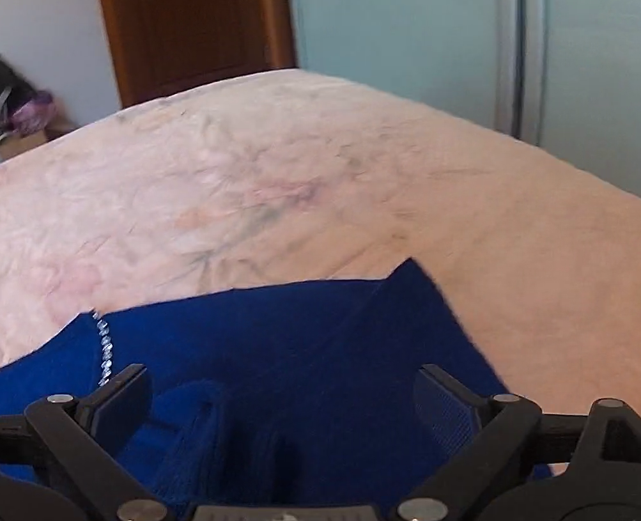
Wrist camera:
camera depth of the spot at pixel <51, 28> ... 69.8in
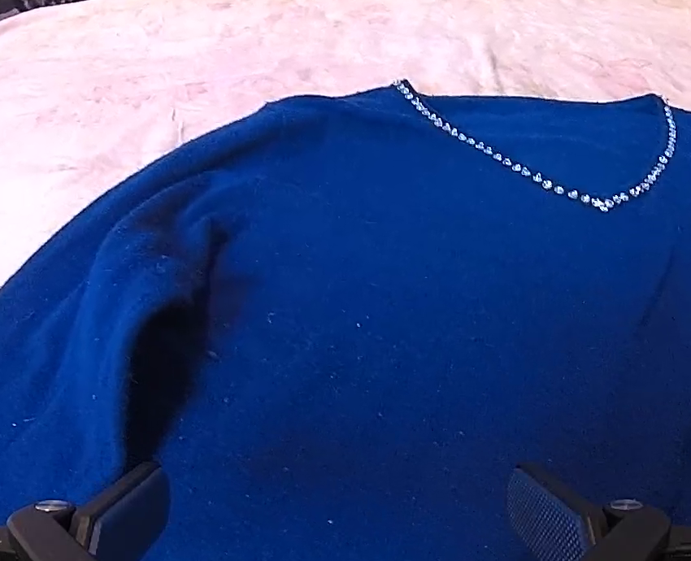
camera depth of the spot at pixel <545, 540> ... 4.3in
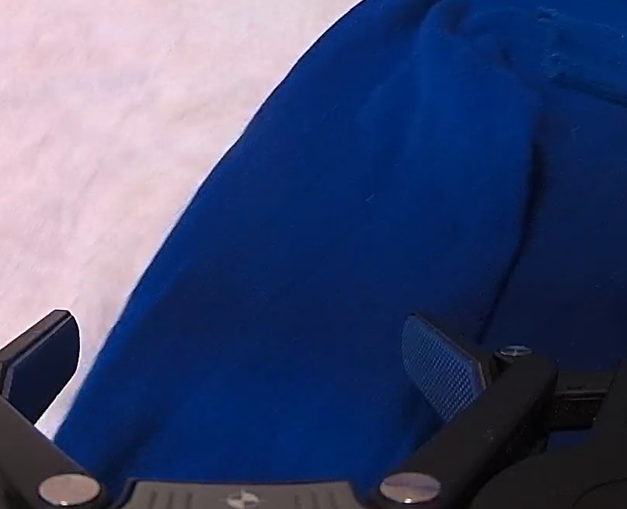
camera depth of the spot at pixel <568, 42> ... 11.0in
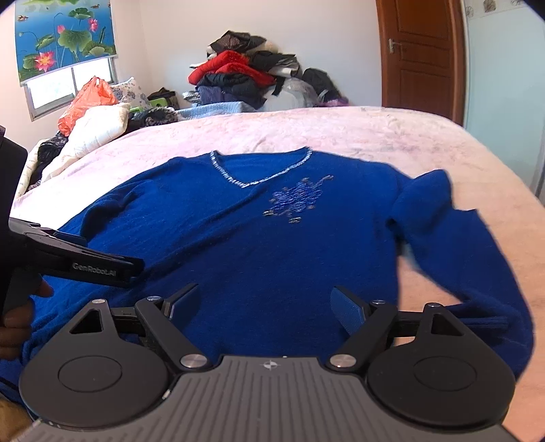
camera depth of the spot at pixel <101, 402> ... 1.4in
